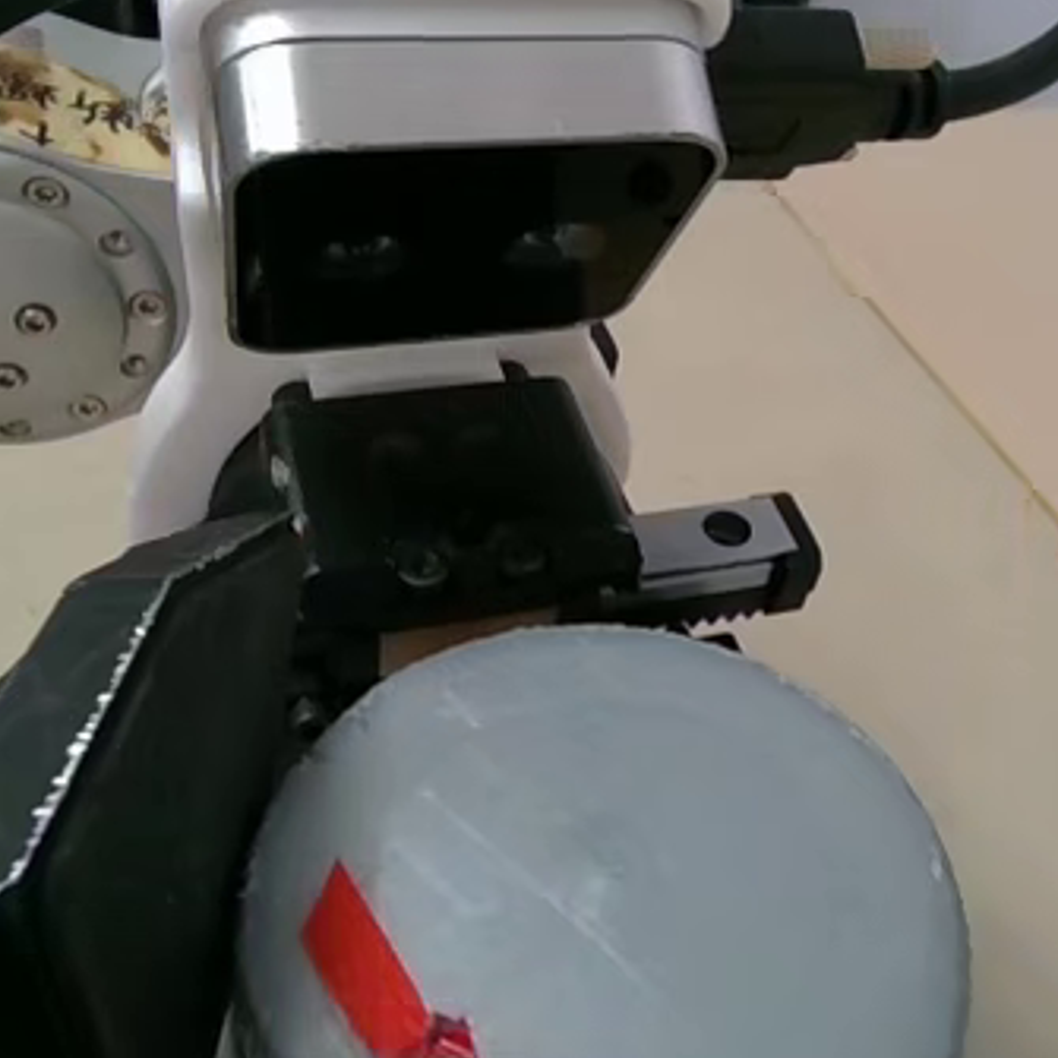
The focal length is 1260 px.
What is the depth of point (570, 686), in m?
0.09
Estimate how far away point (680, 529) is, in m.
0.15
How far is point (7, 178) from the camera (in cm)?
17.9
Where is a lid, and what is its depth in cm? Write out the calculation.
Location: (611, 907)
Opposite edges: (270, 818), (968, 969)
Size in pixels = √((968 - 270)² + (969 - 818)²) = 714 px
Actual size ≈ 4.6 cm
Distance = focal length · actual size / size in pixels = 1260 · 4.6 / 714 = 8.1 cm
